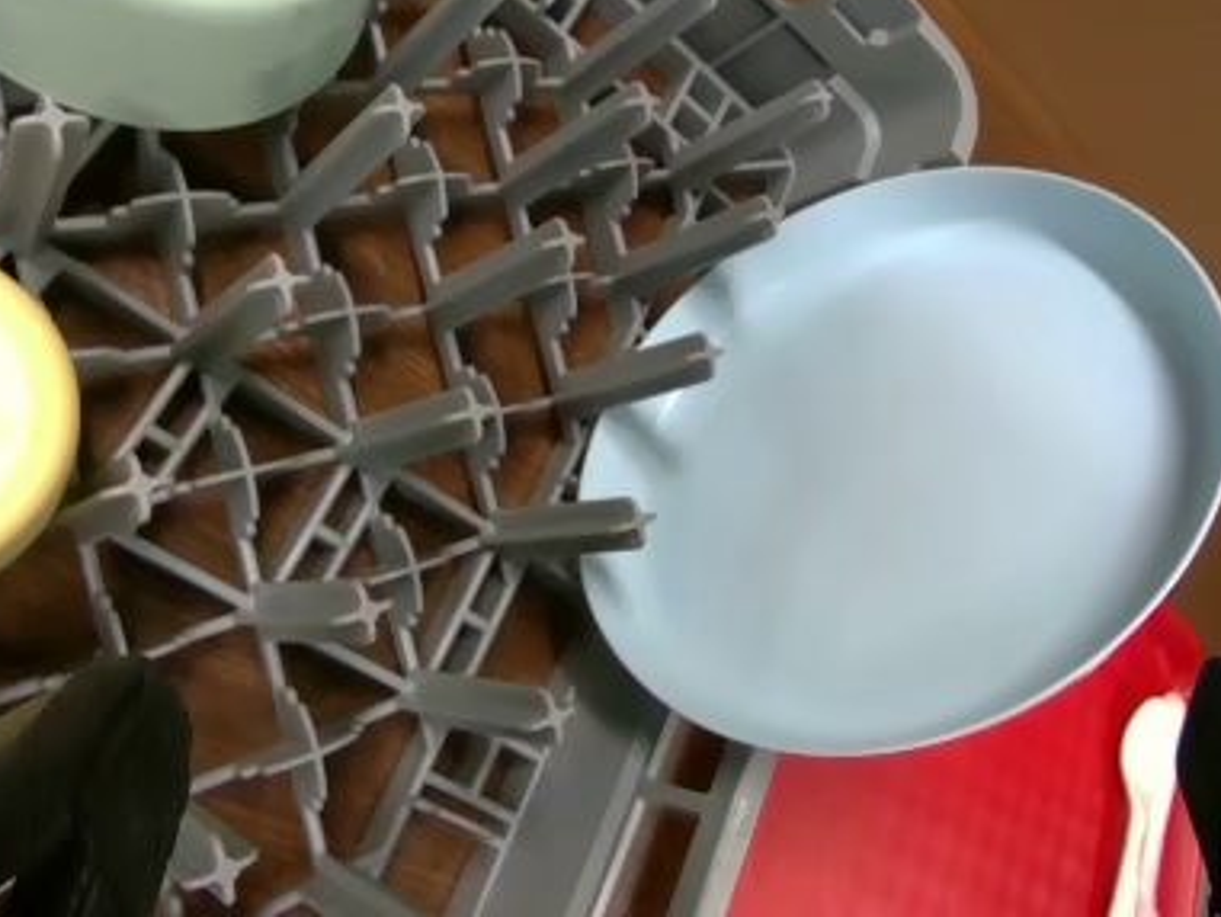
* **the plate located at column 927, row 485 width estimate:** 7.2 inches
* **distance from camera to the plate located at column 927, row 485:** 11.1 inches
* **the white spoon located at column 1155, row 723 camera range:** 20.4 inches
